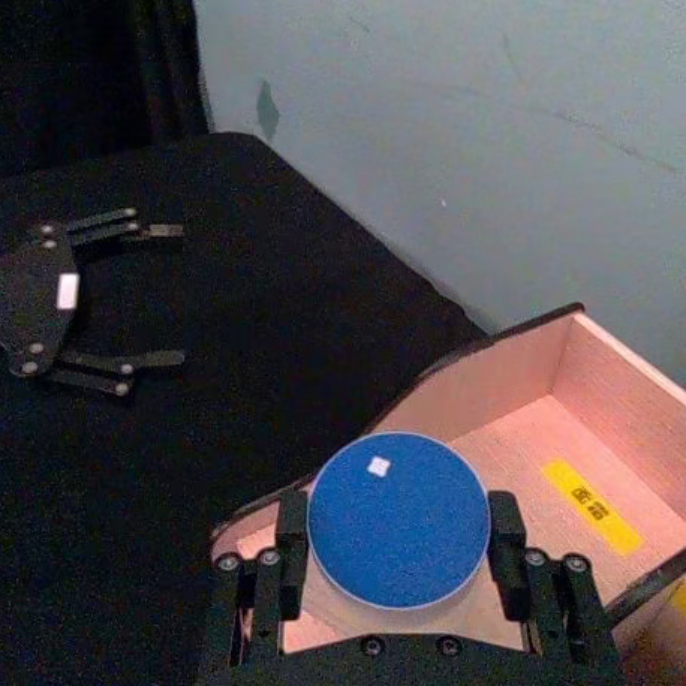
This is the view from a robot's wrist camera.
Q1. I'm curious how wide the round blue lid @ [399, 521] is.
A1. About 4.6 cm.

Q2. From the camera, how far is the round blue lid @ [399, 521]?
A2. About 15.1 cm.

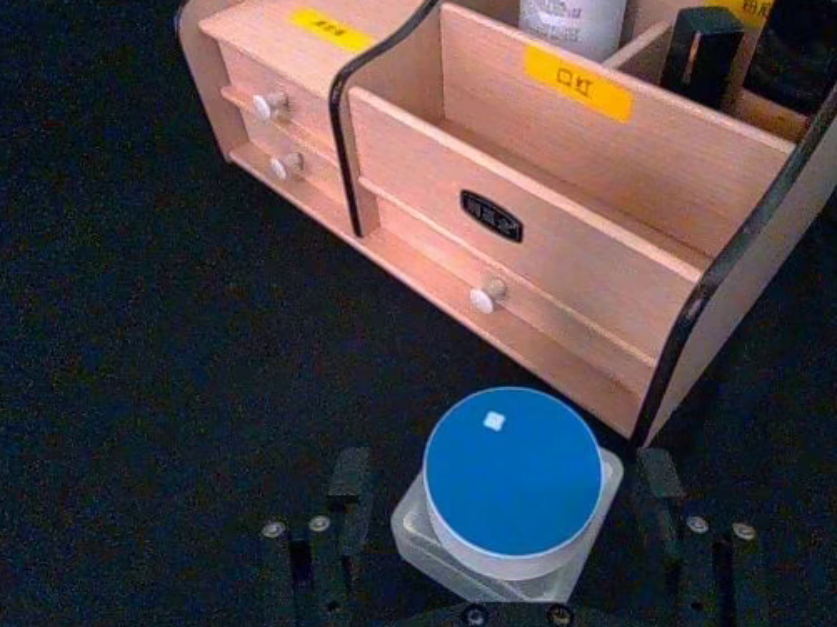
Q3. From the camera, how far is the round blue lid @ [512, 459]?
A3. About 19.1 cm.

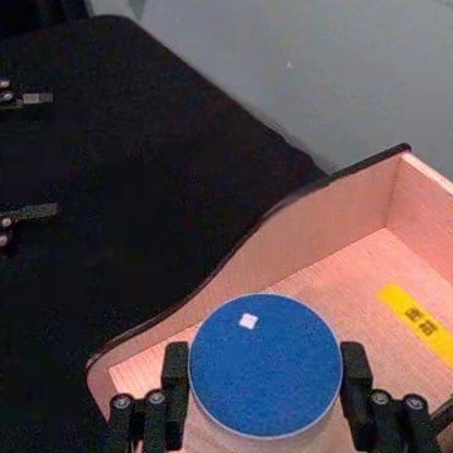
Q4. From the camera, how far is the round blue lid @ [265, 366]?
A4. About 15.1 cm.

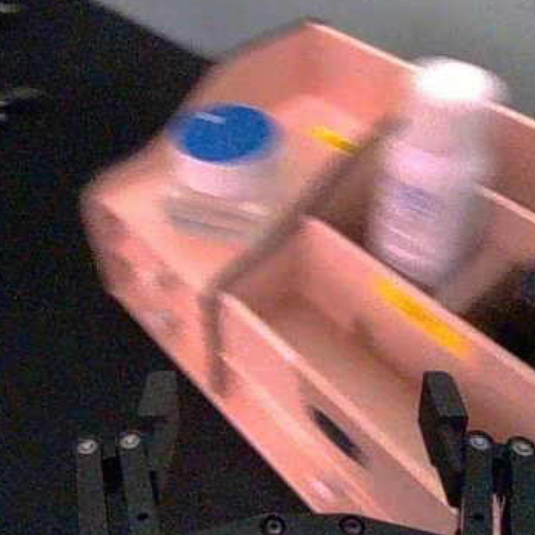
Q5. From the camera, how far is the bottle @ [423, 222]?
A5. About 26.5 cm.

